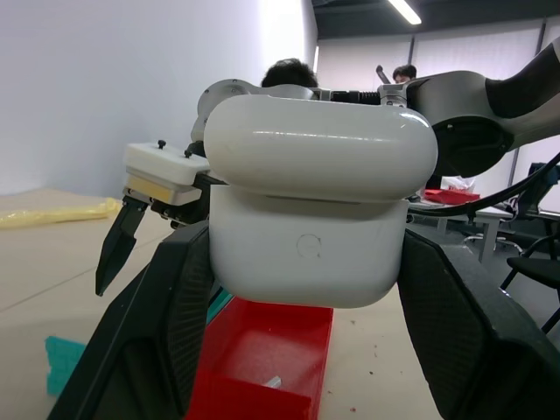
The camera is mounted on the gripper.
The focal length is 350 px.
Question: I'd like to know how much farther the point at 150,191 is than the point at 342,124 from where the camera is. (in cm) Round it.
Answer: 13

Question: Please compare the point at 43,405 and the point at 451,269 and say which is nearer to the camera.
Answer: point at 451,269

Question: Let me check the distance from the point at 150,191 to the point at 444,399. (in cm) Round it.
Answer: 18

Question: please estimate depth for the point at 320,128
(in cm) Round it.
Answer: 7

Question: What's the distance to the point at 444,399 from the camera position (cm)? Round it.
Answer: 7

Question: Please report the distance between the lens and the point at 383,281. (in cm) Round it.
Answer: 8

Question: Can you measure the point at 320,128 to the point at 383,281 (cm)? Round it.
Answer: 4

